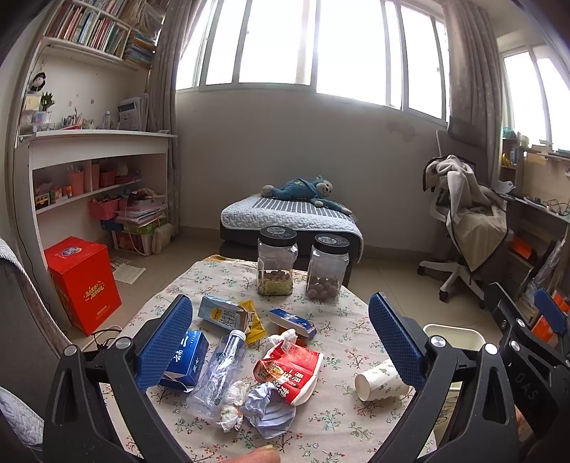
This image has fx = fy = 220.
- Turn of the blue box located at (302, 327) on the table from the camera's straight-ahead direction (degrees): 60
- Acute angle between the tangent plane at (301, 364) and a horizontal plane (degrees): 7
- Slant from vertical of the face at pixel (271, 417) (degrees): 68
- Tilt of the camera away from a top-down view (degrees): 71
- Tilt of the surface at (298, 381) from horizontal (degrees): 32
